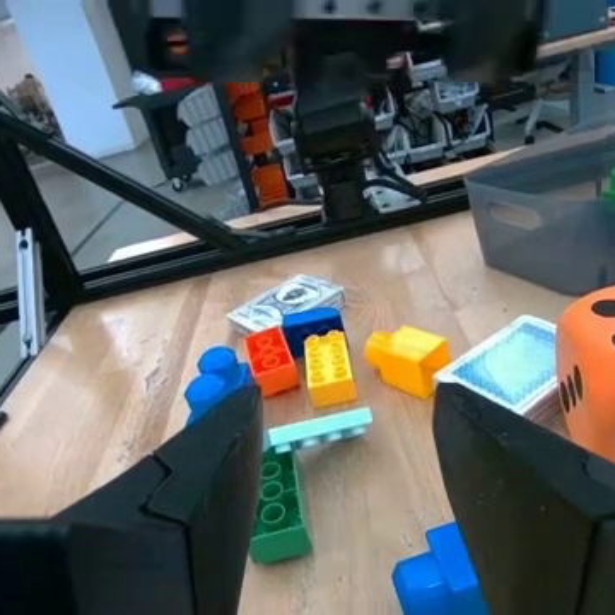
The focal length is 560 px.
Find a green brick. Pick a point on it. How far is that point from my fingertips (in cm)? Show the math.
Where the fingertips would meet: pixel (347, 405), depth: about 10.9 cm
Green brick: pixel (281, 544), depth: about 27.6 cm
Ahead = object depth - fingertip depth = 27.6 - 10.9 = 16.7 cm
Right of the fingertips: about -1.7 cm
Down from the fingertips: about 9.8 cm
Straight-line distance = sqrt(ahead^2 + right^2 + down^2) = sqrt(16.7^2 + (-1.7)^2 + 9.8^2) = 19.4 cm
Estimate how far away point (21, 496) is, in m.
0.390
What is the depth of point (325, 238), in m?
0.645
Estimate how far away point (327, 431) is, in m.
0.326
